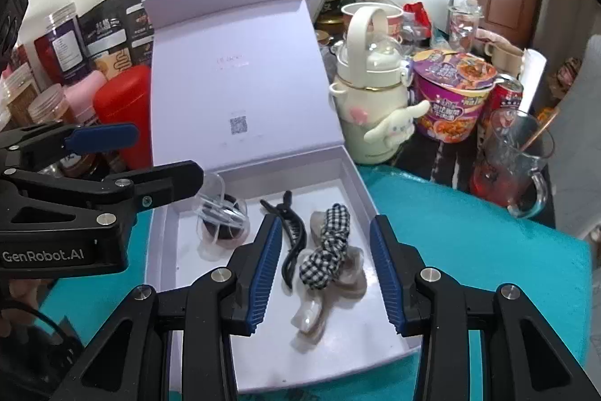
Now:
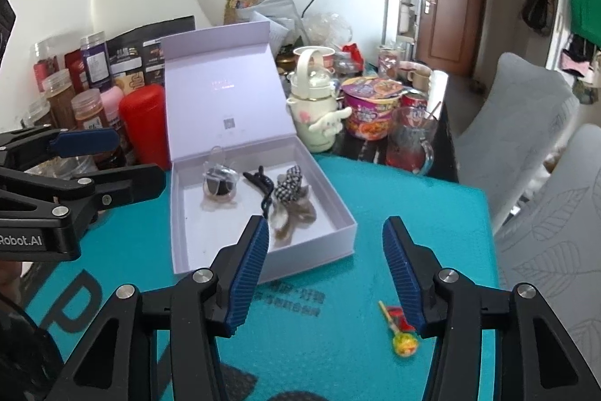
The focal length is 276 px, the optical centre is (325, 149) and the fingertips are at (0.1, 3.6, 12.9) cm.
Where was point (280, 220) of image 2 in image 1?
[310, 313]
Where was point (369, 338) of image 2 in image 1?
out of view
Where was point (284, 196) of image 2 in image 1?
[320, 270]
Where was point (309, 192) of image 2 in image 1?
[358, 255]
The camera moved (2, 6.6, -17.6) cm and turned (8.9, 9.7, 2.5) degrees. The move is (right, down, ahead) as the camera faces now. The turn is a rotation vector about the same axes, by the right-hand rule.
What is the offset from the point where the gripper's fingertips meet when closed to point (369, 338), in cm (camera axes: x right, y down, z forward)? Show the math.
In image 1: out of view, so can't triangulate
Depth by eye ≈ 24.4 cm
Right of the camera ≈ 4.7 cm
Down from the camera ≈ 20.3 cm
From the fingertips = (right, down, depth) − fingertips = (4.7, 20.3, 24.4) − (0.1, 3.6, 12.9) = (4.6, 16.7, 11.5) cm
Would the fingertips close on that exact spot? no
